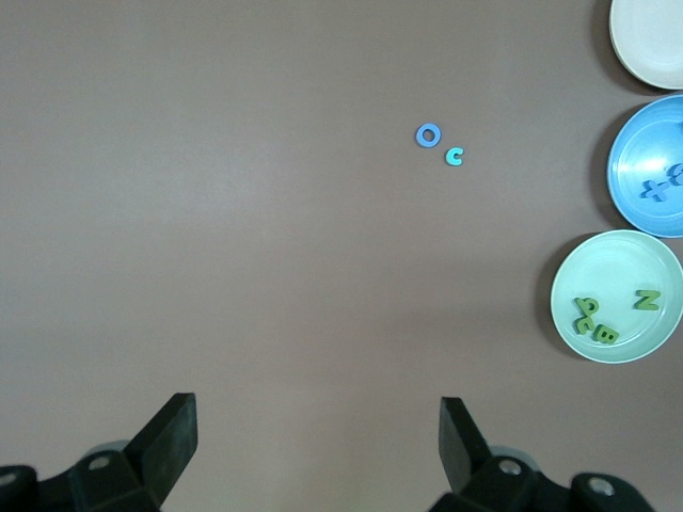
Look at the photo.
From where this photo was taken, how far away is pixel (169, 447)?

0.127 m.

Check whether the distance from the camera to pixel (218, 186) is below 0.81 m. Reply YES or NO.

YES.

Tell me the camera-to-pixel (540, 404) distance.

0.642 m.

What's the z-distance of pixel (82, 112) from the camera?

0.588 m.

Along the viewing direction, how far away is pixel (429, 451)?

0.650 m.

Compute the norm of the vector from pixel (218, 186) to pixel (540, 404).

0.595 m.

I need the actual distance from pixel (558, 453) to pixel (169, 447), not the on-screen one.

0.702 m.

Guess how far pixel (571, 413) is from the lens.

0.644 m.

